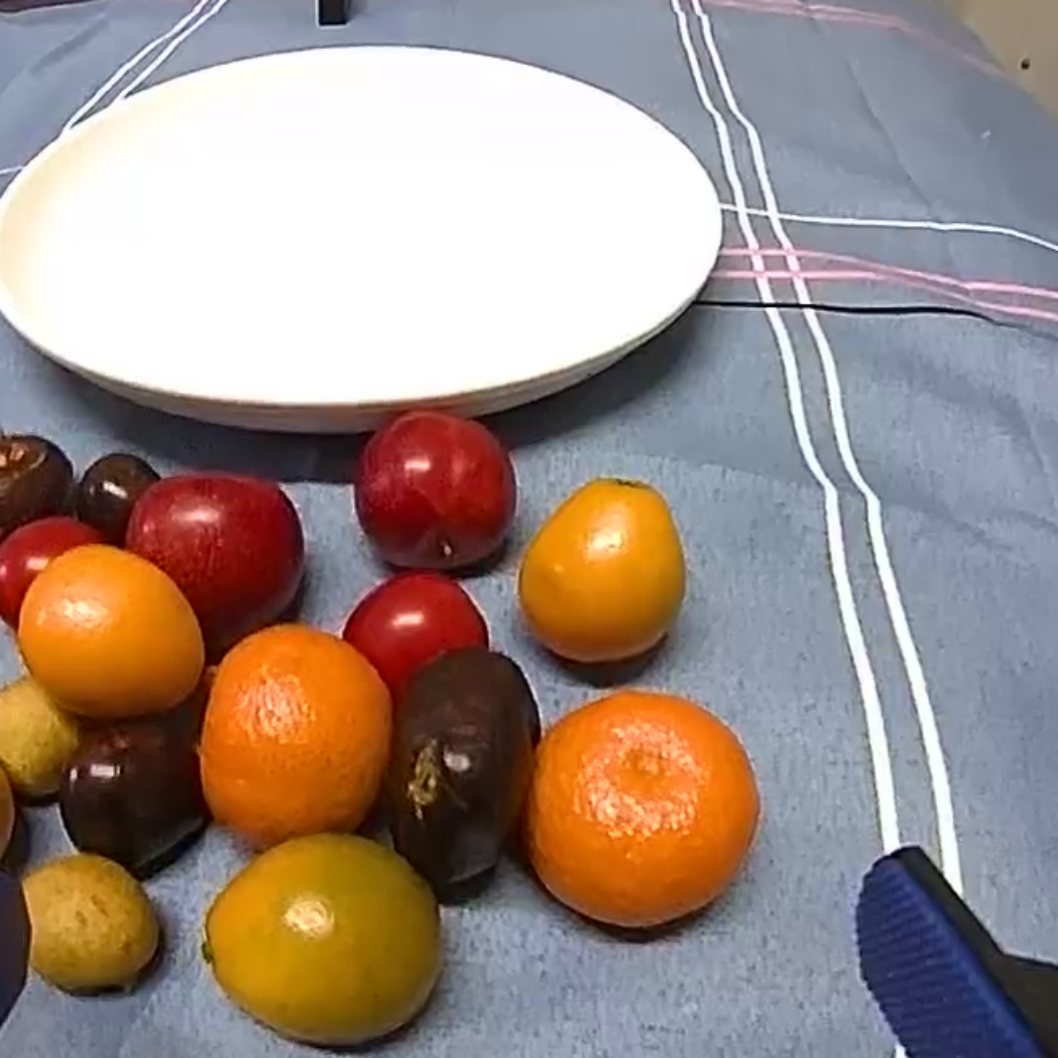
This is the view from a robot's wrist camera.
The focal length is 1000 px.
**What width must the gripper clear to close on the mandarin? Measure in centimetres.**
4.3 centimetres

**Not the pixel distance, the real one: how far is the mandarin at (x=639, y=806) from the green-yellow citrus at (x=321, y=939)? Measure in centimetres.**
6.1 centimetres

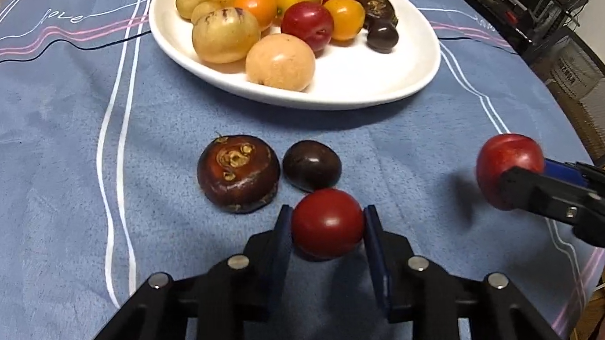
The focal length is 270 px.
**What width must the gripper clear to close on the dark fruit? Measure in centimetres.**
3.0 centimetres

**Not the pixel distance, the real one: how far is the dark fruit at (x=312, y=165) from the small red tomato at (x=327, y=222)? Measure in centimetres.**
3.5 centimetres

